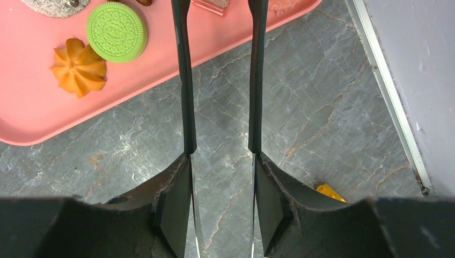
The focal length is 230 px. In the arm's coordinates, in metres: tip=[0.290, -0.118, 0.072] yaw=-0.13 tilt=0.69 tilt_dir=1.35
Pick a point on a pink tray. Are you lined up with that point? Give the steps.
Pink tray: at (42, 110)
Going straight down, the gripper lands at: (219, 133)
Gap right in the image ≈ -0.149 m
Gap up in the image ≈ 0.024 m
Image right, in the arm's axes = (cos(yaw), sin(yaw)) = (cos(-0.13), sin(-0.13)) = (0.992, -0.130)
Image up, in the arm's axes = (-sin(yaw), cos(yaw)) = (0.130, 0.992)
Move = gap right * image right + gap up * image up = -0.149 * (0.992, -0.130) + 0.024 * (0.130, 0.992) = (-0.145, 0.043) m
Target = tip + move = (0.290, -0.118) + (-0.145, 0.043) = (0.145, -0.075) m
Length of the move = sqrt((-0.145)^2 + 0.043^2) = 0.151 m
Lined up (within 0.02 m)? 0.151 >= 0.02, so no
